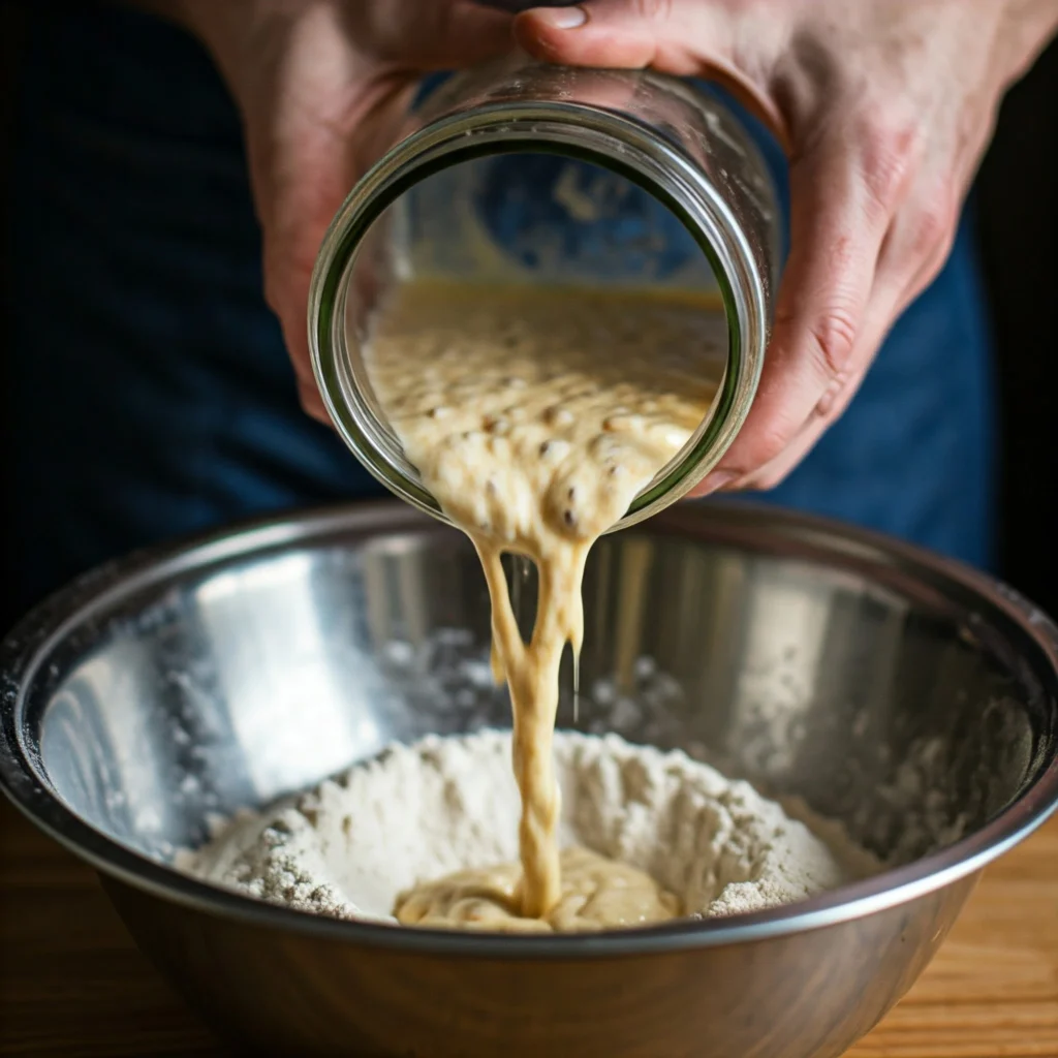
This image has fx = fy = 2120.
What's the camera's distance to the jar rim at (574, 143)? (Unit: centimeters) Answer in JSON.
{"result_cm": 43.6}

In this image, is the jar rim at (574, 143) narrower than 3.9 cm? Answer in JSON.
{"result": false}

